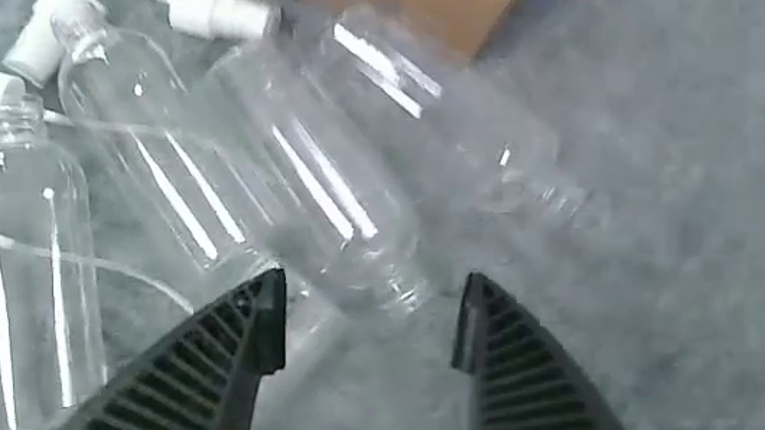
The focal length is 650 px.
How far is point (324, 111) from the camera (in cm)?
27.7
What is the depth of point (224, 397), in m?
0.098
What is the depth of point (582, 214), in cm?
27.4
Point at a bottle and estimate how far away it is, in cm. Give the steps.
Pixel: (22, 230)
Edges: (13, 95), (39, 429)
Apparent size = sqrt((39 - 13)^2 + (429 - 95)^2) = 335 px
Real size: about 12.9 cm
Distance = focal length * real size / apparent size = 650 * 12.9 / 335 = 25.0 cm
